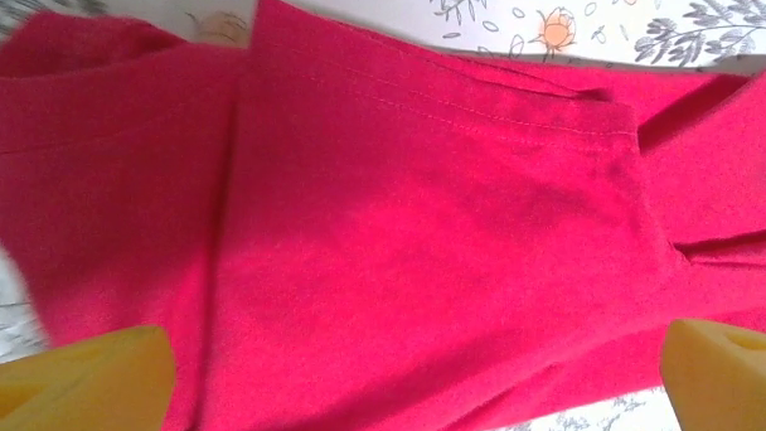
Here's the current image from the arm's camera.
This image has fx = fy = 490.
To be level with the cloth at (396, 247), the gripper must still advance 0.062 m.
Compared with the fingertips, the cloth at (396, 247) sits off to the side by 0.006 m left.
